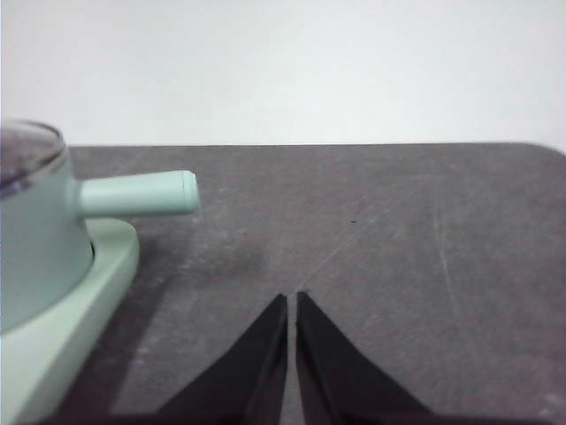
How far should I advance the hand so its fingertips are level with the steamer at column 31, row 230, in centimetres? 11.3 cm.
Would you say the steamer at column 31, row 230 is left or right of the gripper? Left.
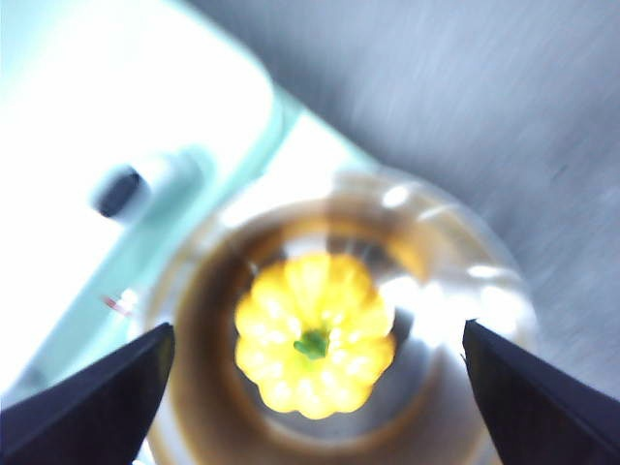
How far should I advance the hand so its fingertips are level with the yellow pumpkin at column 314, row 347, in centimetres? 6.3 cm.
